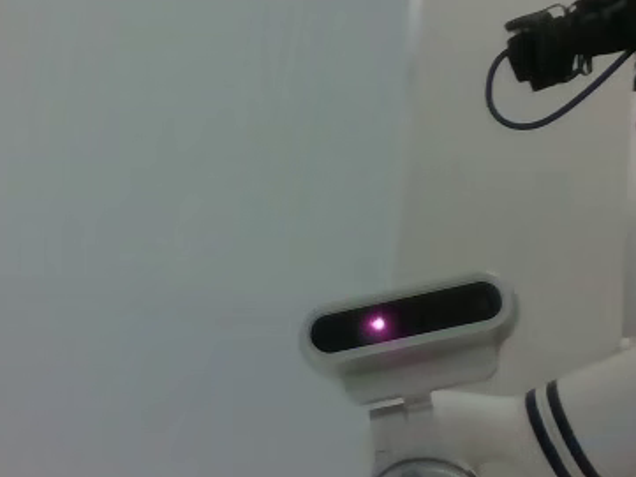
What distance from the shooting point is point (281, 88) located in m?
0.883

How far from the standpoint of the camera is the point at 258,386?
0.845 meters

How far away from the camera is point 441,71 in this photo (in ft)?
6.212

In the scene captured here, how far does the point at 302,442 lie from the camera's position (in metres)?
0.834

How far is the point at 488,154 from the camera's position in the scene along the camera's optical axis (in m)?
1.849

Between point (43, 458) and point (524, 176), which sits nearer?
point (43, 458)

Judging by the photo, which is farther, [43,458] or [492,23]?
[492,23]

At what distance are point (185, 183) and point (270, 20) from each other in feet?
0.508

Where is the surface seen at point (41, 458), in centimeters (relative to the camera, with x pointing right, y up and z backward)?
(-22.3, -17.8, -85.5)

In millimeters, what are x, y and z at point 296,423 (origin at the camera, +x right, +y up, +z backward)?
(-17, -143, -836)

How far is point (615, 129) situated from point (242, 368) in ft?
3.770

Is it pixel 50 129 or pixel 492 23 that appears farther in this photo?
pixel 492 23

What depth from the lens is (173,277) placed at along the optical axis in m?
0.868

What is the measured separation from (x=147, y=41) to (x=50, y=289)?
0.745 ft

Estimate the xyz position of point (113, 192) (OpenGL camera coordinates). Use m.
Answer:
(-0.171, 0.038, -0.887)

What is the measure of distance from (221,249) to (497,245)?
101.3 cm

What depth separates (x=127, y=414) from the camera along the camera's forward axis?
2.800 feet

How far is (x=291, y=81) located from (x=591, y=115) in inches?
41.88

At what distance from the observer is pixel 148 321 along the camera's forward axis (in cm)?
86.4

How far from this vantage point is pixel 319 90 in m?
0.878

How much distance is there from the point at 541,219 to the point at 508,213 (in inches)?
2.10
